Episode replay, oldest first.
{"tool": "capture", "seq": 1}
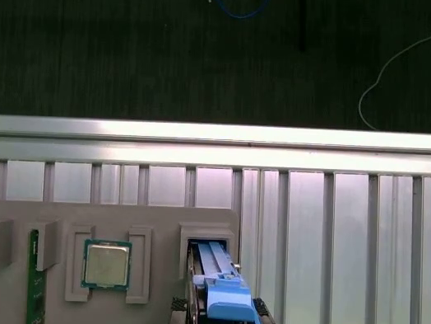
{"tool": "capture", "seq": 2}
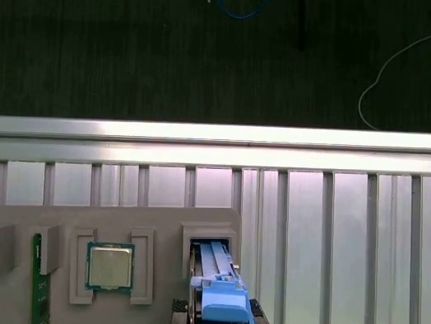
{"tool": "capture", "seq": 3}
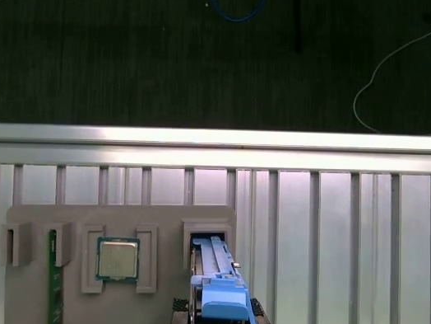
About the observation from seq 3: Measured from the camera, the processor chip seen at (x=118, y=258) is 28 cm away.
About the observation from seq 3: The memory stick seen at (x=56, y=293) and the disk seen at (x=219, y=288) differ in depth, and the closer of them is the disk.
